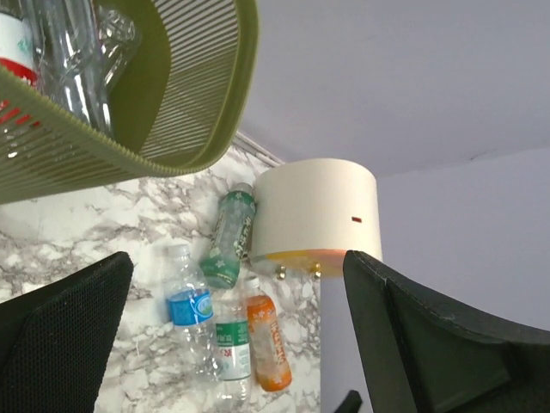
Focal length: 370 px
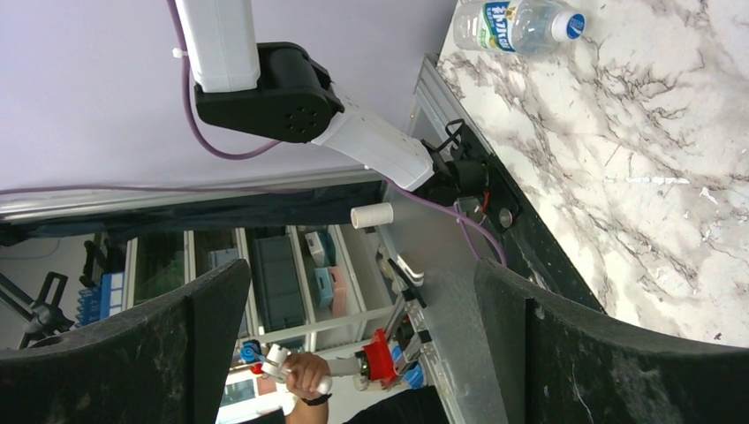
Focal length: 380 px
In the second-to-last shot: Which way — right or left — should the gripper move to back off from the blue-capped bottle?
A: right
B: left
A
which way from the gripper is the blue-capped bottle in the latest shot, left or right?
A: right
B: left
A
